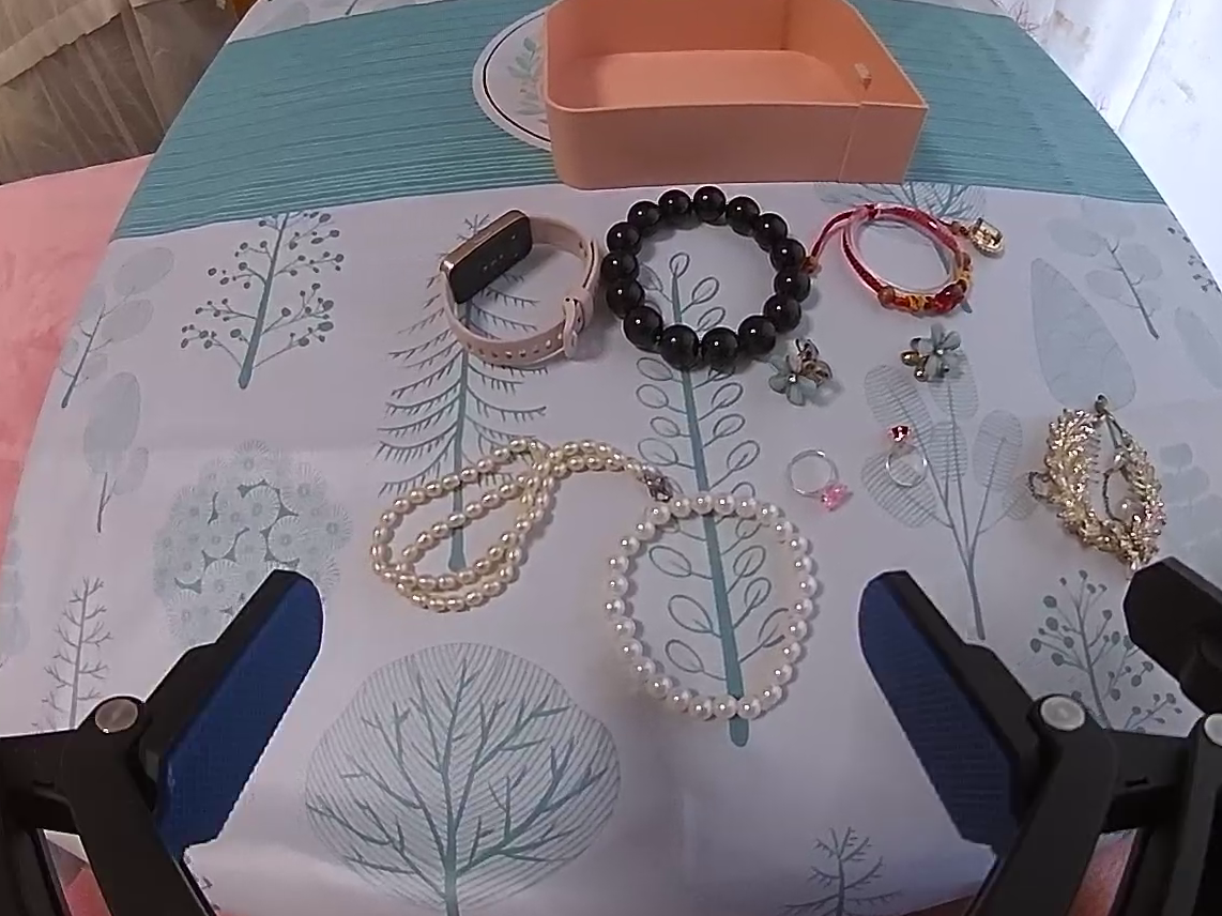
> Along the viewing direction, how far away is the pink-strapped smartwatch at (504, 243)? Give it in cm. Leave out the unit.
26.6
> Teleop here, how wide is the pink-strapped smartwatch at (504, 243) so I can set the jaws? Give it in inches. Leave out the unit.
2.4
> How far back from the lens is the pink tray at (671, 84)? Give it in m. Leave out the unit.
0.350
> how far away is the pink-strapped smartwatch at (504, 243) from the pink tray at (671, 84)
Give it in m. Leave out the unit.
0.163
